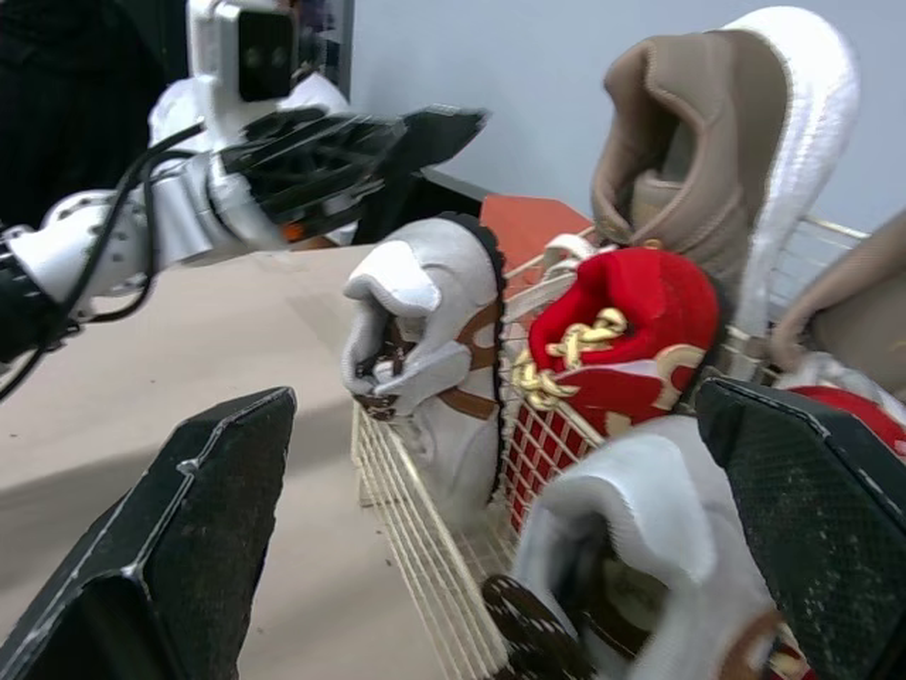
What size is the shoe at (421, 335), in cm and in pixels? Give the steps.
True size ≈ 12.5 cm
Edges: (419, 468), (424, 219)
Apparent size = √((424 − 419)² + (468 − 219)²) = 249 px
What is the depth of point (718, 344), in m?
0.24
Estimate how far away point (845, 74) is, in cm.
25.1
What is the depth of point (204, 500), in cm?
6.7
